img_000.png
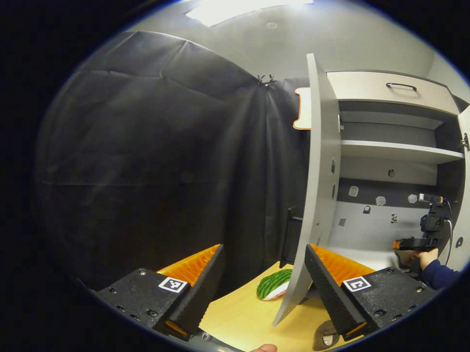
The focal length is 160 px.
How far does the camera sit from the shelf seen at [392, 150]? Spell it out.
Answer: Thirty centimetres.
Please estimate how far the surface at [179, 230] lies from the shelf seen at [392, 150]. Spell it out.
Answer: Eighty-three centimetres.
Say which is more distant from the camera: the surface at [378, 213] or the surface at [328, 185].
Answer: The surface at [378, 213].
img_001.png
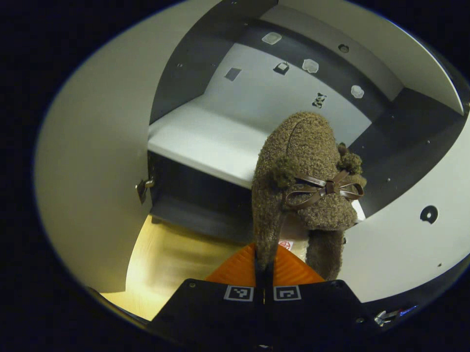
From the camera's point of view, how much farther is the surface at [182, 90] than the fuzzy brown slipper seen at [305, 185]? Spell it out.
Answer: Thirteen centimetres.
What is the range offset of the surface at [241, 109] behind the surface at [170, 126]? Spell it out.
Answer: Seventeen centimetres.
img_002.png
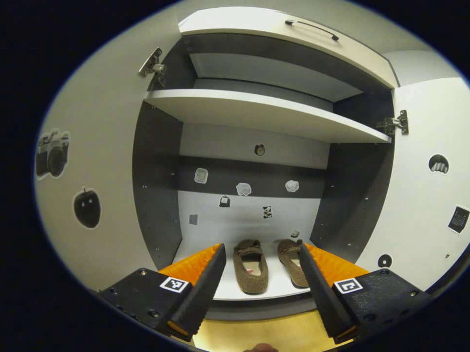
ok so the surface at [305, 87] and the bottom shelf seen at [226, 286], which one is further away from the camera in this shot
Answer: The surface at [305, 87].
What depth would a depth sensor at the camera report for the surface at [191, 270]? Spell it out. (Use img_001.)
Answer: Thirty-four centimetres.
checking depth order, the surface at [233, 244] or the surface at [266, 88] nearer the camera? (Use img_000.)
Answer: The surface at [233, 244].
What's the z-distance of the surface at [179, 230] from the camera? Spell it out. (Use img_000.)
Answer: Fifty-five centimetres.
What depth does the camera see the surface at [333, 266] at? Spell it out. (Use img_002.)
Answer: Eight centimetres.
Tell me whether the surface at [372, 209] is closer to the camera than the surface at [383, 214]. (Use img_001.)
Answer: Nope.
